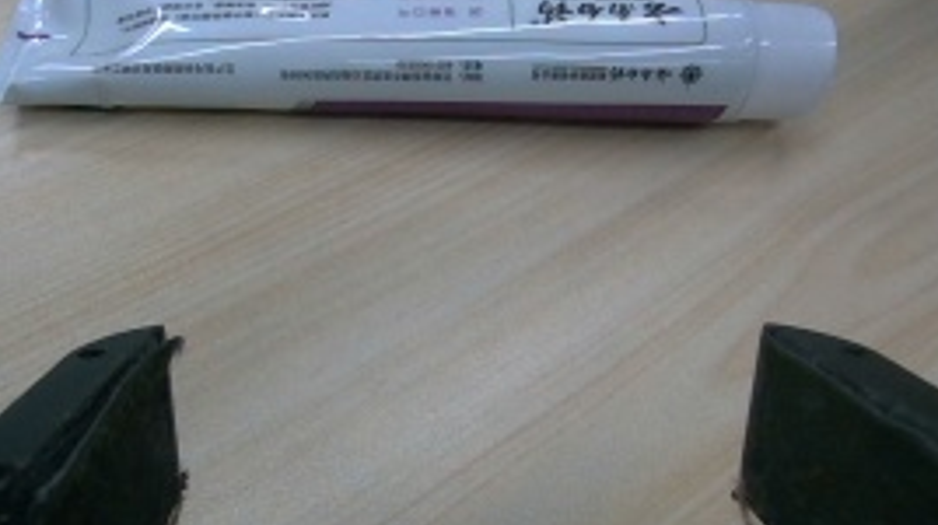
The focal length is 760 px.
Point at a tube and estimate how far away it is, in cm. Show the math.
Location: (397, 54)
Edges: (6, 42), (835, 60)
Apparent span = √((835 - 6)² + (60 - 42)²) = 829 px
Physical span ≈ 20.0 cm
Depth = focal length · physical span / apparent span = 760 · 20.0 / 829 = 18.3 cm
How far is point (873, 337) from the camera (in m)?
0.163
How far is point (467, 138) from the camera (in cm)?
18.8
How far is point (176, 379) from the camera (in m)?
0.143
